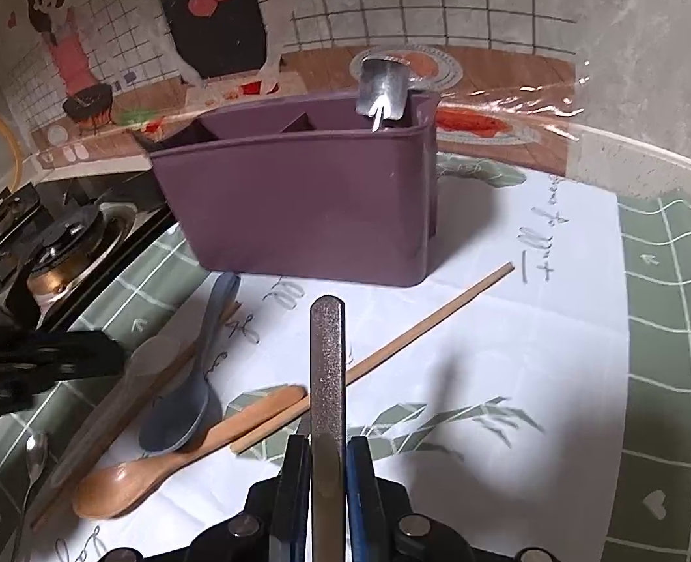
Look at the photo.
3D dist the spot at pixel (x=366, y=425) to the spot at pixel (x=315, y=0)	402 mm
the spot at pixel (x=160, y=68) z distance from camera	487 mm
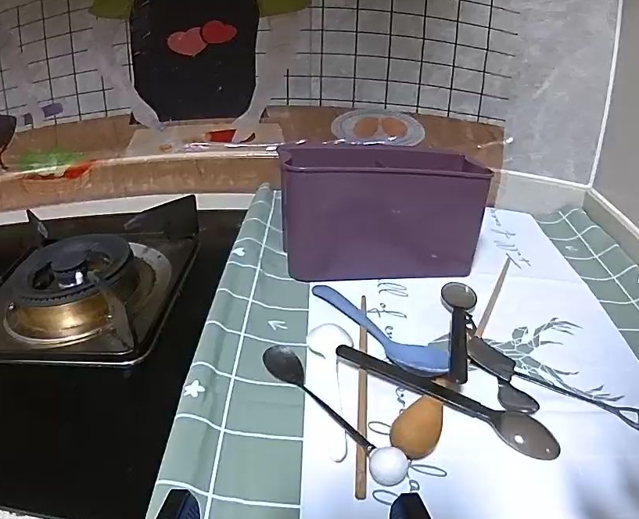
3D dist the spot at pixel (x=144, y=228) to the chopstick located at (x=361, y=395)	270 mm
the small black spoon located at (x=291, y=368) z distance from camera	329 mm
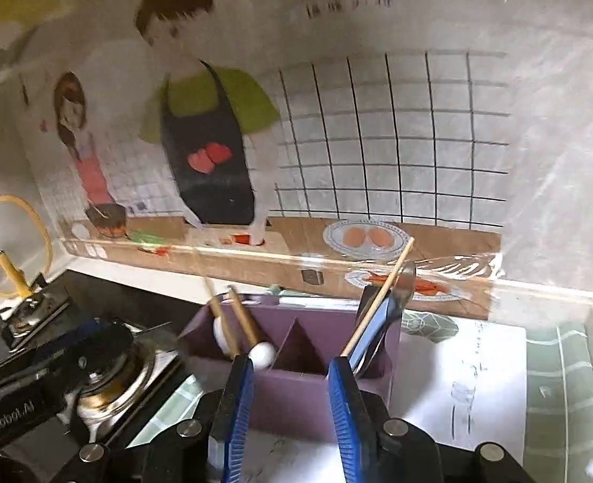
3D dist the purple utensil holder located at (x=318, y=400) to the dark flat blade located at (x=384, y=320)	82 mm
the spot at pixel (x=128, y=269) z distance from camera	696 mm
